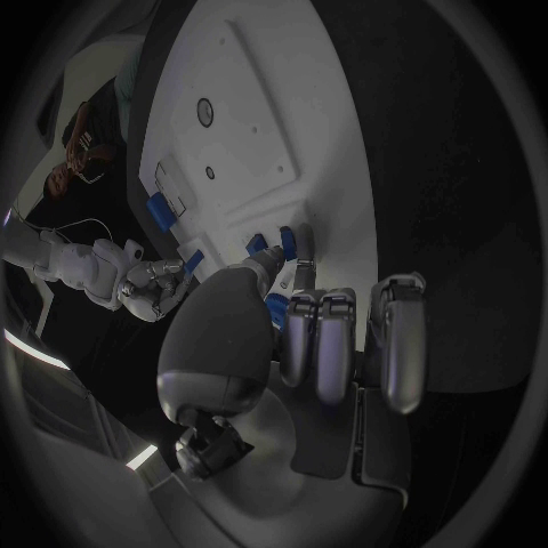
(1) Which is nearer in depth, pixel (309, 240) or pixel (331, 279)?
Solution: pixel (309, 240)
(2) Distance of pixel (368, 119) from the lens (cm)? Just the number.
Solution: 7
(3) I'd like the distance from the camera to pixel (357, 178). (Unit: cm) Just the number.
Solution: 9
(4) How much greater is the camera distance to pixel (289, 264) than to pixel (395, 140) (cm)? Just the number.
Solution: 11
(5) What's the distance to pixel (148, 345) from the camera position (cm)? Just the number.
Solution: 87
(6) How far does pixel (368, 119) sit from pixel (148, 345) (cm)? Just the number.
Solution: 138
